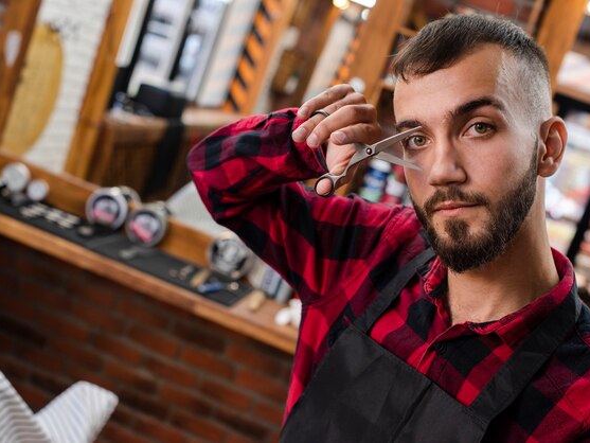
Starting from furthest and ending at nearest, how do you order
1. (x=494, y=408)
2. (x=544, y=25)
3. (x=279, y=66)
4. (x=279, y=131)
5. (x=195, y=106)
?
(x=195, y=106), (x=279, y=66), (x=544, y=25), (x=279, y=131), (x=494, y=408)

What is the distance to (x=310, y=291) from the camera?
1533 millimetres

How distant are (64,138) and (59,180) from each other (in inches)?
11.7

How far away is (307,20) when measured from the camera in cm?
351

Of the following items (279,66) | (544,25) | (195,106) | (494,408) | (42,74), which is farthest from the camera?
(195,106)

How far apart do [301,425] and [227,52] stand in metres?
3.98

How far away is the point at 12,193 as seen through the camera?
2.90 meters

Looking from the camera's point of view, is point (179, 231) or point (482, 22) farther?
point (179, 231)

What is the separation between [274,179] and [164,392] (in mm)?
1647

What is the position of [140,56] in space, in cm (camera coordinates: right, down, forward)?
(-83, -89, 361)

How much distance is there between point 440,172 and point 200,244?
1.81 meters

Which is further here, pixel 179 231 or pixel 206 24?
pixel 206 24

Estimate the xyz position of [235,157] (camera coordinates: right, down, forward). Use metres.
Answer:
(-0.14, -0.15, 1.59)

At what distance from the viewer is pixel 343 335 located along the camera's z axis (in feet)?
4.56

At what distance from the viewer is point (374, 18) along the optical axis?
277 cm

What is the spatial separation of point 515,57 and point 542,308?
461 millimetres

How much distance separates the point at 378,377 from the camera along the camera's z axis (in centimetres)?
130

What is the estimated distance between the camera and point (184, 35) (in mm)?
4838

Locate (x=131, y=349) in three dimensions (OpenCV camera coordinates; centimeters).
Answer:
(-70, 55, 288)

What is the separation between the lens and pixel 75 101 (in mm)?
3196

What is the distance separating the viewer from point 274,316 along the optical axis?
2.53m

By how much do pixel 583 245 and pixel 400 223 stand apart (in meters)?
5.55

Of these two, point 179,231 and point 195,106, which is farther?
point 195,106
